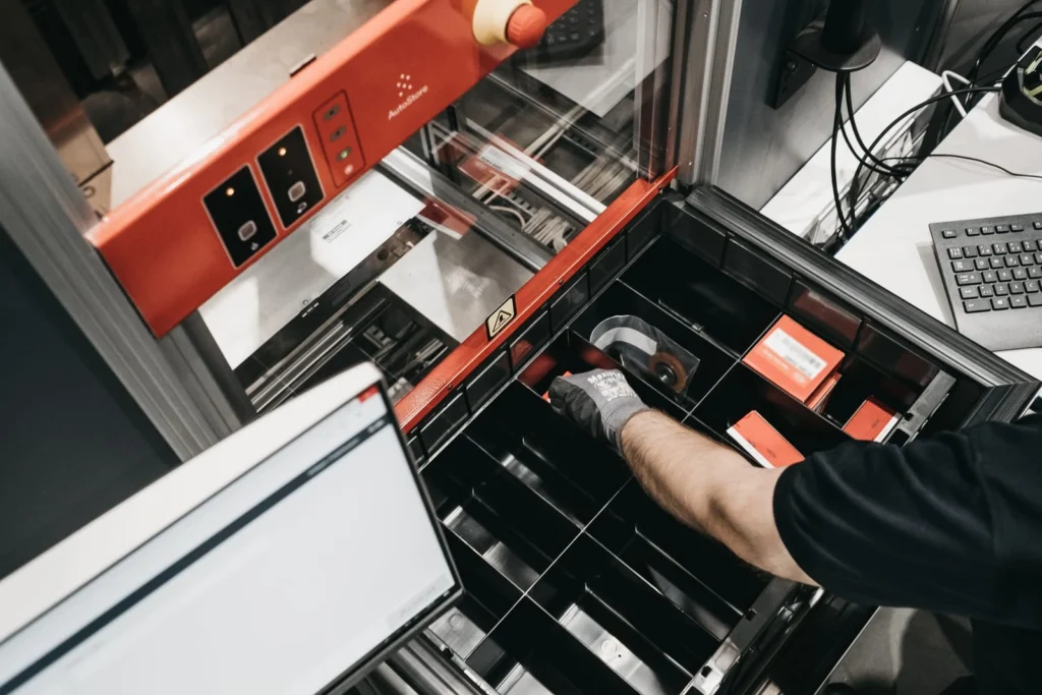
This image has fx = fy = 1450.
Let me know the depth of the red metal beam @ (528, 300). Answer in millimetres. 1772 millimetres
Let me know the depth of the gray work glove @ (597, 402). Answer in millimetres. 1803 millimetres
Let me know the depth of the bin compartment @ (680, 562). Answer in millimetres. 1847 millimetres
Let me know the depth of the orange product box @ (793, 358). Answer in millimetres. 1874 millimetres
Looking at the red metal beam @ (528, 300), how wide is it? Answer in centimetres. 3.5 centimetres
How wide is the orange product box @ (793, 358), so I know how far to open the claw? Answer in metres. 0.108 metres
